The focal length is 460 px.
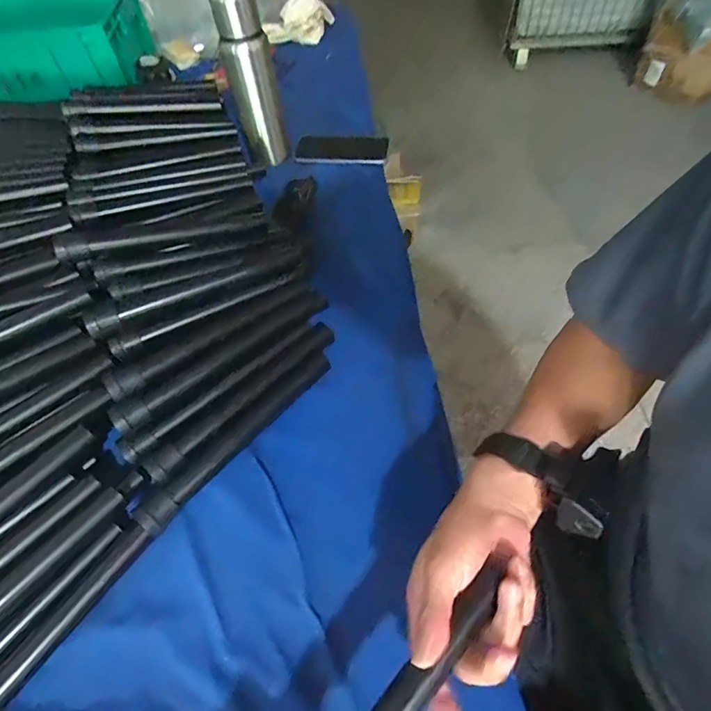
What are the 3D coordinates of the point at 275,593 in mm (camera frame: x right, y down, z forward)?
(-70, 210, 402)

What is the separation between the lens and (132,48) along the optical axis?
0.951 meters

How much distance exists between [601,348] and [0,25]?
1.415 metres

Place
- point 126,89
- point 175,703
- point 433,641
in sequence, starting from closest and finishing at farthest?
point 433,641, point 175,703, point 126,89

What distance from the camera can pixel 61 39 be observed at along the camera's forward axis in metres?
0.853

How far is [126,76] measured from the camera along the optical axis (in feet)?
3.019

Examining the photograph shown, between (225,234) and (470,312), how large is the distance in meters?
1.240

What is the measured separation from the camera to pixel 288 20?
1.055 metres

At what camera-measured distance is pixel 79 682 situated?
37.6 centimetres

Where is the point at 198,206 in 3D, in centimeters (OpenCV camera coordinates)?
(-22.4, -21.4, 65.2)

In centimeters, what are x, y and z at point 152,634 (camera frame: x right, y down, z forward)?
(-17.5, 24.1, 39.3)

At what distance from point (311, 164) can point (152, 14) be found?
69.3cm

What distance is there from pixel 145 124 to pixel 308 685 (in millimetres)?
830

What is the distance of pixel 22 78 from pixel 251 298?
783 millimetres

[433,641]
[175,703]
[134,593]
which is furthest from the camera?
[134,593]

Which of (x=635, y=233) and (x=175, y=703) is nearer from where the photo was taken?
(x=635, y=233)

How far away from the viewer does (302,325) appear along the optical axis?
55.9 centimetres

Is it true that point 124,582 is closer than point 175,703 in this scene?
No

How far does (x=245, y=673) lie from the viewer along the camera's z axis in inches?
14.58

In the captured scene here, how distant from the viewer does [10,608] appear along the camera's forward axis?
39.2 centimetres

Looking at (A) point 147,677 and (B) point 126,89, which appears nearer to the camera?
(A) point 147,677

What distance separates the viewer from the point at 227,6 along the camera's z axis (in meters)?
0.616

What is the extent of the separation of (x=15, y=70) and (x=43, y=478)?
0.879m
